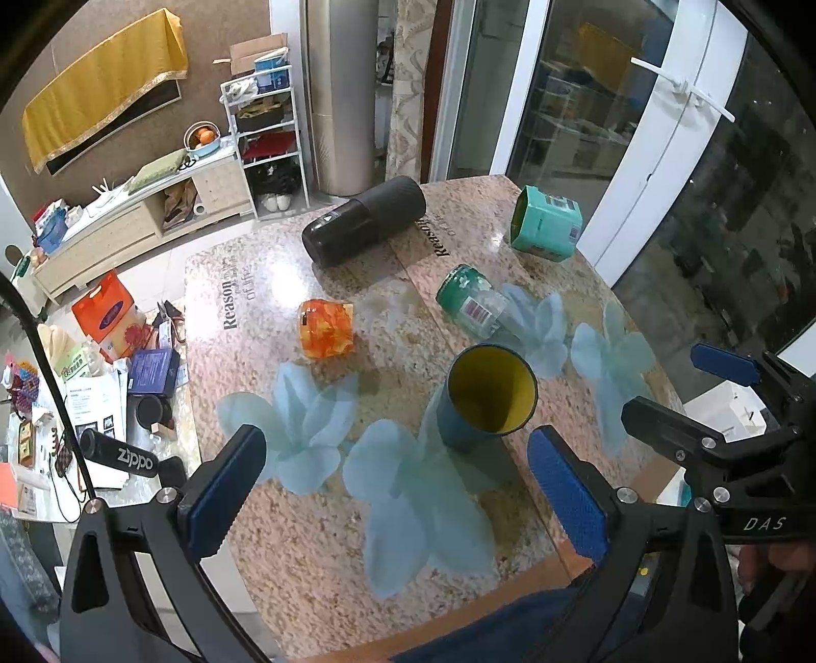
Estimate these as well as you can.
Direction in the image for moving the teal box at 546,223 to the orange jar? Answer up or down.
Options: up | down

down

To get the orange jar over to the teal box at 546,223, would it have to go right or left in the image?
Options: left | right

right

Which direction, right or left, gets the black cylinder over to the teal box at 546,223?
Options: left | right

right

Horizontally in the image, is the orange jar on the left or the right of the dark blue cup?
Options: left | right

left

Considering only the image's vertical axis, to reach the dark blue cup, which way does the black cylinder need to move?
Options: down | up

down

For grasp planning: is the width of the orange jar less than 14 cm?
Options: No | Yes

Yes

